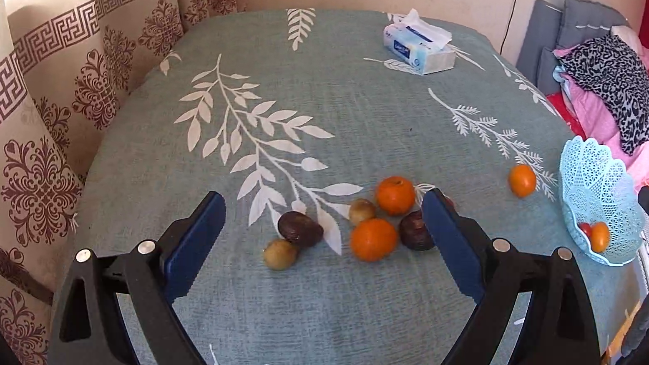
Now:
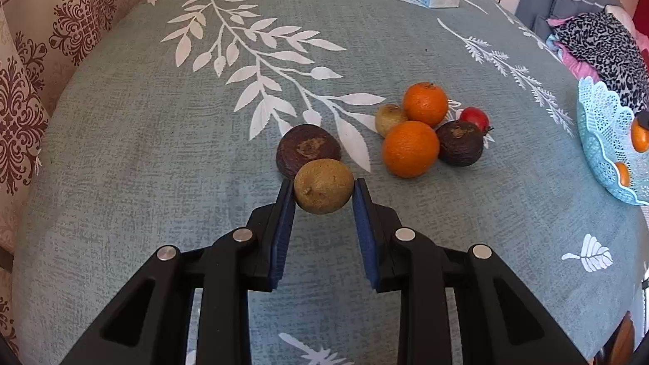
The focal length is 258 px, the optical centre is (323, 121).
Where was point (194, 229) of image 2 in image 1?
[208, 292]
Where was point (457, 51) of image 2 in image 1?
[442, 125]
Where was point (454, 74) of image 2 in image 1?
[433, 154]
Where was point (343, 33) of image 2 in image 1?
[333, 117]
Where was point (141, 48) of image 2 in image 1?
[157, 128]
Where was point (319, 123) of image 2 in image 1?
[304, 212]
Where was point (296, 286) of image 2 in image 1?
[277, 334]
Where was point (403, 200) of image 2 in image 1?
[363, 279]
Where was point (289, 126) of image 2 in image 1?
[280, 214]
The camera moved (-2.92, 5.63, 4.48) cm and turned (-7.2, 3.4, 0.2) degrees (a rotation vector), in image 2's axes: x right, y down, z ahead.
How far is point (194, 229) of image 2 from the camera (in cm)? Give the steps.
Match in image 1: (208, 292)
Lens distortion: too large to triangulate
Depth ≈ 12.9 cm
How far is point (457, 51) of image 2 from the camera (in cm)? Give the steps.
Match in image 1: (442, 125)
Lens distortion: too large to triangulate
Depth ≈ 29.9 cm
